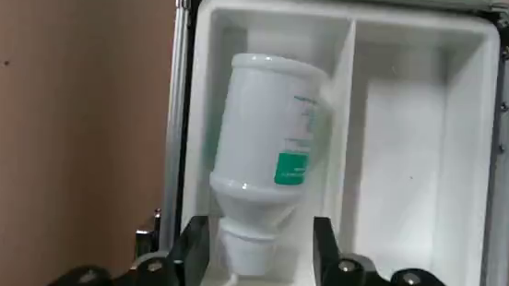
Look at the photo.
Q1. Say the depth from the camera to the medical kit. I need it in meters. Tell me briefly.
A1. About 0.201 m.

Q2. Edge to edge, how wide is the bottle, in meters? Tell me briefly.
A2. About 0.041 m, judging by the image.

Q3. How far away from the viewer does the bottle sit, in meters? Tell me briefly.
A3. That's 0.155 m.

